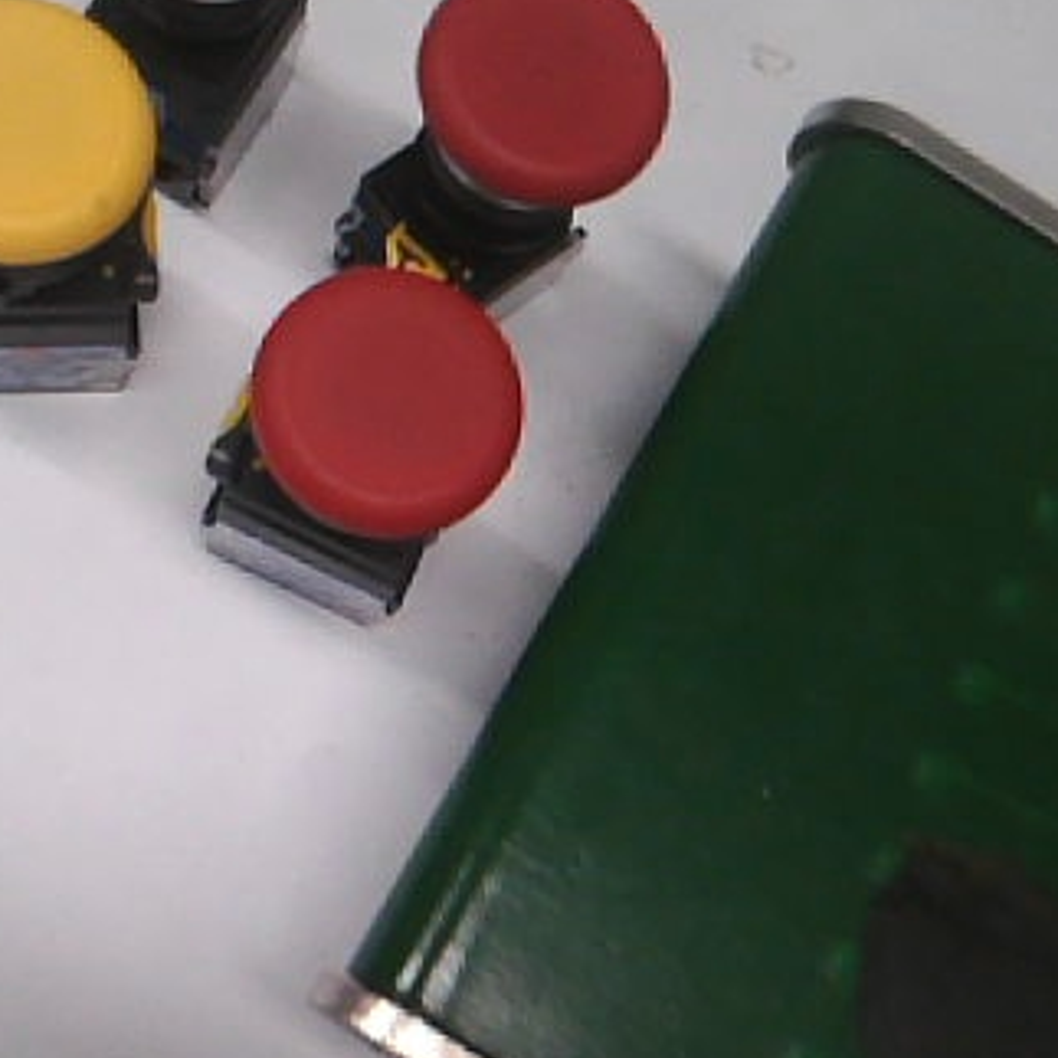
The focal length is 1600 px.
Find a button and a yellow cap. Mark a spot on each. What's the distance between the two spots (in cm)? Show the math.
Button: at (384, 378), depth ≈ 22.2 cm
Yellow cap: at (14, 119), depth ≈ 22.1 cm
Gap across the image ≈ 6.2 cm
Depth gap = 22.2 - 22.1 = 0.1 cm
Straight-line distance = √(gap across the image² + depth gap²) = √(6.2² + 0.1²) = 6.2 cm
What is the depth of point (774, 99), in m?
0.33
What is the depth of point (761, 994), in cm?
22.0
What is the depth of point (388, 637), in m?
0.29
